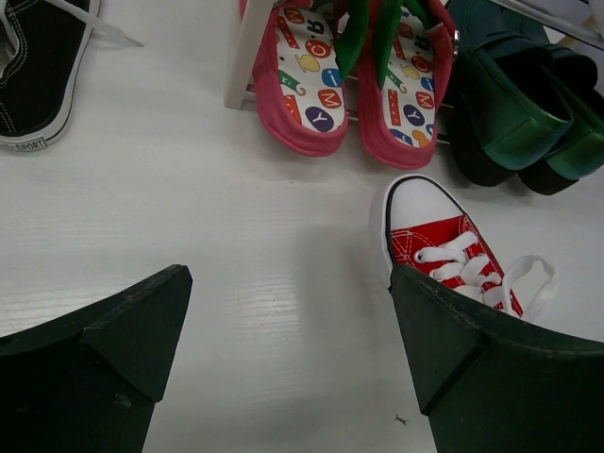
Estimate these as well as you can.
Prompt: Would it be wrong to deny that the flip-flop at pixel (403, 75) is to the left of the sneaker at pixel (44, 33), from the camera's perspective?
Response: no

Prompt: Suppose a toy car drives from the sneaker straight to the photo's right side. Does it have to cross the middle of the photo?
Response: yes

Prompt: Suppose the planner mirrors the frame horizontally. Which side, left or right, holds the flip-flop?
Response: left

